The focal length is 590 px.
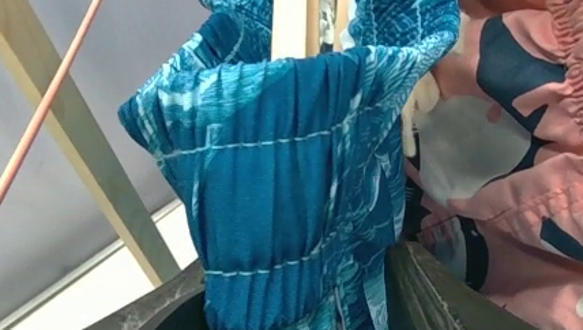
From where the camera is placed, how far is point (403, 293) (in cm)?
11.2

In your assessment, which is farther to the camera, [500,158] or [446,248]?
[446,248]

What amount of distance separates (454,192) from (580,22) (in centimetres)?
10.3

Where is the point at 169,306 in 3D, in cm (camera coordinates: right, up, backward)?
(-2.0, -2.3, -9.6)

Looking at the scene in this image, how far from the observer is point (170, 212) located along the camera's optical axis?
2.259 feet

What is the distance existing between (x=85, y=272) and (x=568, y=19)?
0.587 m

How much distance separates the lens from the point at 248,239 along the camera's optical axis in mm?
88

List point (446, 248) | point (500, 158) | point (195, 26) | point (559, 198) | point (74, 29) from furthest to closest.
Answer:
point (195, 26) → point (74, 29) → point (446, 248) → point (500, 158) → point (559, 198)

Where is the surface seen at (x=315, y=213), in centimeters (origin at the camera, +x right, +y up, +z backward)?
(0.4, -0.7, -8.9)

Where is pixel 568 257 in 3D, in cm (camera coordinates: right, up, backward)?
(10.1, -3.3, -20.6)

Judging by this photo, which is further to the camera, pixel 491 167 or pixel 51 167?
pixel 51 167

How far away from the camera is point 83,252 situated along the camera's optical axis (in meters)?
0.691

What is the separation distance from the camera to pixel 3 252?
620 millimetres

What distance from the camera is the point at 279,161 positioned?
85 mm

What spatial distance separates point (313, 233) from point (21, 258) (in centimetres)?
62.6

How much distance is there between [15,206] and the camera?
1.958ft

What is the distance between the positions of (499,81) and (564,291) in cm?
8.2

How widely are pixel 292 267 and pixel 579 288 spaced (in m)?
0.159

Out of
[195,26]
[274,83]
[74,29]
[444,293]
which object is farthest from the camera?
[195,26]

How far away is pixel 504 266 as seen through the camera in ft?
0.897

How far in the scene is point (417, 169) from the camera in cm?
28.6

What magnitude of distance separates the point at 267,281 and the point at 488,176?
6.88 inches

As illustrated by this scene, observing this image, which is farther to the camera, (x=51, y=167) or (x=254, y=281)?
(x=51, y=167)
